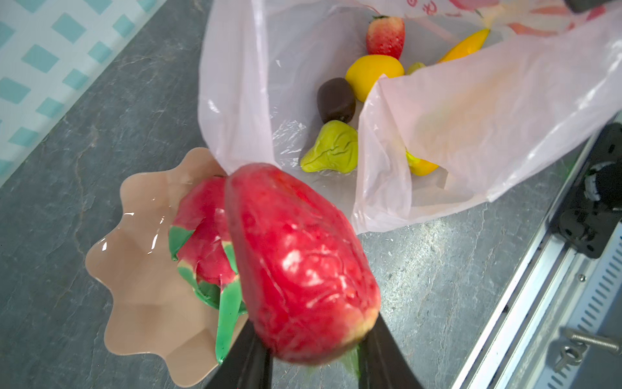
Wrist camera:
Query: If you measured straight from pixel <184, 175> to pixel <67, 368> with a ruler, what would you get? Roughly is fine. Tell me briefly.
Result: Best guess: 31 centimetres.
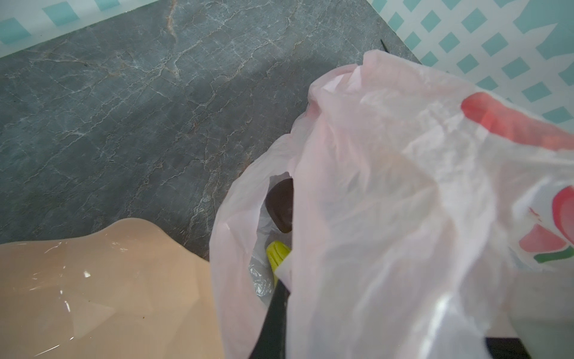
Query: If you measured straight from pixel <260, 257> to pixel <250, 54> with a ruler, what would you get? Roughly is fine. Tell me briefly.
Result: Best guess: 30 centimetres.
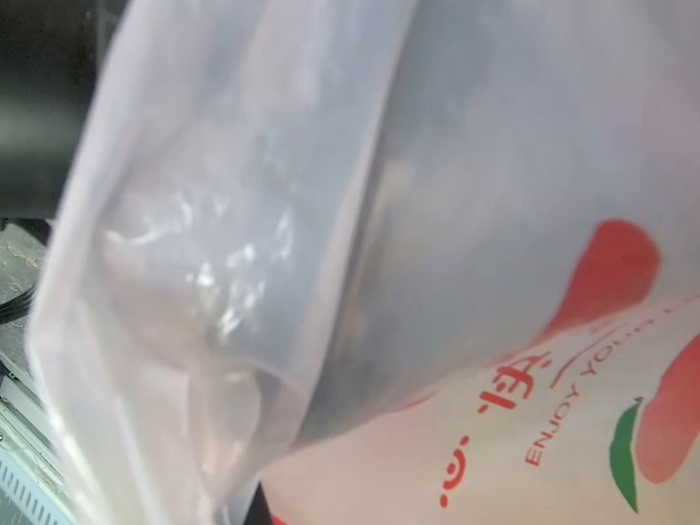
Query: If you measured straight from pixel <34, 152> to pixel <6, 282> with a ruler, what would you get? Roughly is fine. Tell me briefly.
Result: Best guess: 48 centimetres.
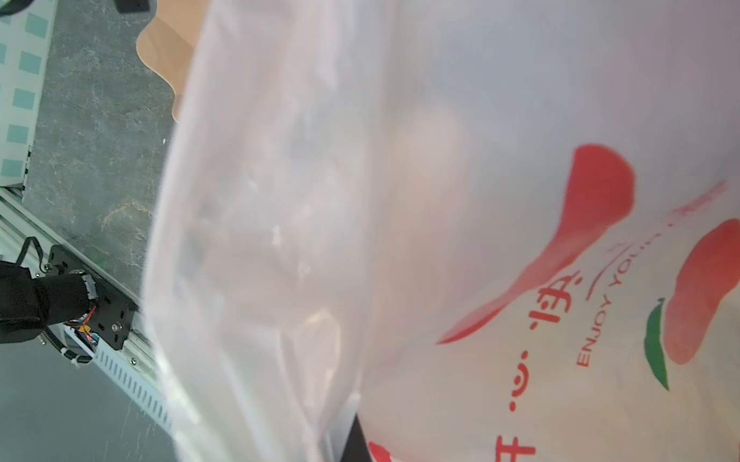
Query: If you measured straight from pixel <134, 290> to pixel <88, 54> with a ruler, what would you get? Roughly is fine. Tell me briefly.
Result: Best guess: 33 centimetres.
